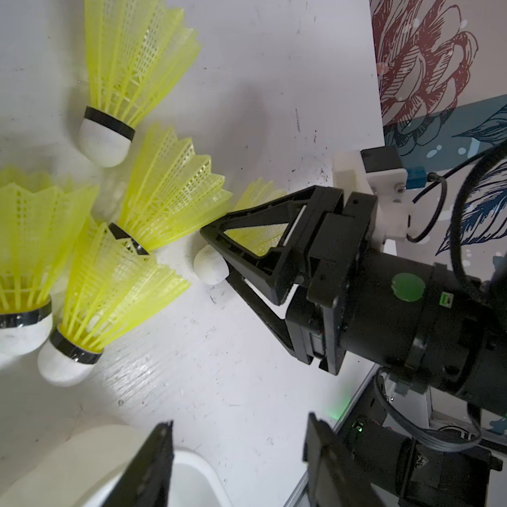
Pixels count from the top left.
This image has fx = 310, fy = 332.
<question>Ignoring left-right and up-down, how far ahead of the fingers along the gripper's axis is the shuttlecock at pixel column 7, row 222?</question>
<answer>About 4.4 centimeters.</answer>
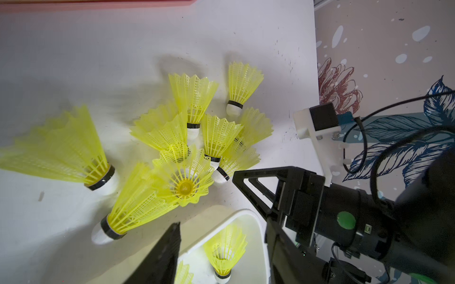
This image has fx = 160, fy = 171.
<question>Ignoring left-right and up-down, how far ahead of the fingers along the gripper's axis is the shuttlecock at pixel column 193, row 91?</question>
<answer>About 12.8 centimeters.</answer>
